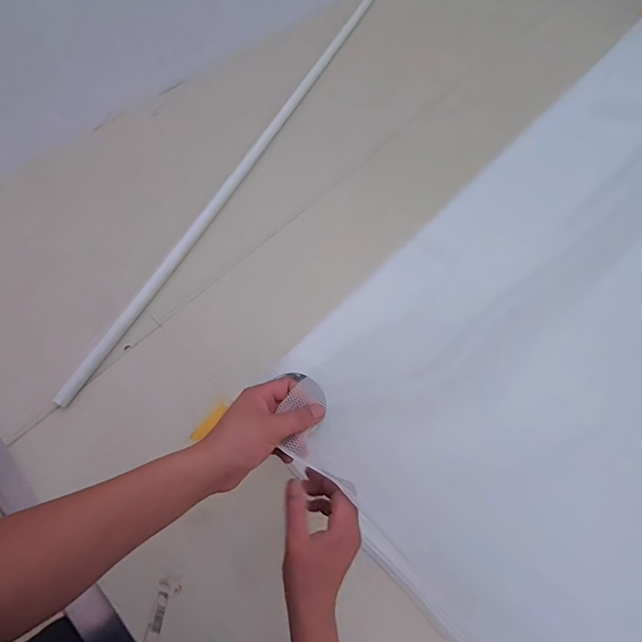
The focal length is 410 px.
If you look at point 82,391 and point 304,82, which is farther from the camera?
point 304,82

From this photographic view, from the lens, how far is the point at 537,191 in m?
0.870

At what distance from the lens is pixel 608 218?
87.5 centimetres

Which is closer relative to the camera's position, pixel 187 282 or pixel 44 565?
pixel 44 565

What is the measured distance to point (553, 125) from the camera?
0.984m

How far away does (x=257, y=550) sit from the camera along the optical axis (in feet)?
2.079

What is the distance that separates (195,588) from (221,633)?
69mm

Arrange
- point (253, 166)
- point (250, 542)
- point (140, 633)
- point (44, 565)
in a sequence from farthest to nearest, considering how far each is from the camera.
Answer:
point (253, 166), point (250, 542), point (140, 633), point (44, 565)

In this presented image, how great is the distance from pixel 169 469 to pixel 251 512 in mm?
308

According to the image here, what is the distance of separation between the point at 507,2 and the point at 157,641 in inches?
74.39

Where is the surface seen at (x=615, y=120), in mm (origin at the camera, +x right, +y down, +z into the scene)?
(675, -469, 1004)

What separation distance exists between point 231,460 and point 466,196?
2.299 feet

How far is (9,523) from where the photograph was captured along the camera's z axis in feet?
1.074

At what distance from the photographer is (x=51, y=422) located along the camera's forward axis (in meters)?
0.625

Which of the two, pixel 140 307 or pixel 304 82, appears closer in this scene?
pixel 140 307

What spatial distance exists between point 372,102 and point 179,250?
2.001 ft

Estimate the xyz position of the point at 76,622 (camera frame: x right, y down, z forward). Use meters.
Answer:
(-0.360, 0.441, 0.592)

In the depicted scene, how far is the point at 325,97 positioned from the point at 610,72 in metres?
0.742

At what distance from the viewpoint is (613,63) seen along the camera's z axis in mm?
1134

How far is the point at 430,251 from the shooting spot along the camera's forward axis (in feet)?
2.520

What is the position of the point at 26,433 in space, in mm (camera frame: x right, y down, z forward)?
(-464, 177, 613)

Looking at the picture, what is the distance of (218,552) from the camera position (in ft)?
1.981

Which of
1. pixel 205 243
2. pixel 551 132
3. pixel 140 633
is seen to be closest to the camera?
pixel 140 633
